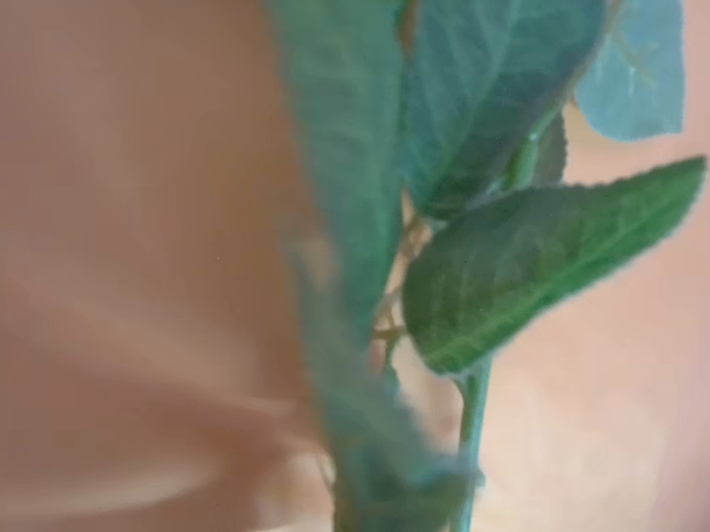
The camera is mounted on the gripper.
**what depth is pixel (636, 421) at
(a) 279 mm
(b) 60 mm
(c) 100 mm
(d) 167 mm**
(d)

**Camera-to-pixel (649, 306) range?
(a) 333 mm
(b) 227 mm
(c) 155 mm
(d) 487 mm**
(c)

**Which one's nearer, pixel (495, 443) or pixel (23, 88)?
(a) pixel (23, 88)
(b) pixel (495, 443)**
(a)

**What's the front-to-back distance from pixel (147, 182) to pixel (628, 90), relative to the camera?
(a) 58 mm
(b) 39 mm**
(b)

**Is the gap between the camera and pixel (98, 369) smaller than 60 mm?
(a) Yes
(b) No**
(b)

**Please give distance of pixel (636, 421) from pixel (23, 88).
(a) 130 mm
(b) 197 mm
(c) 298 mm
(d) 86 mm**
(b)

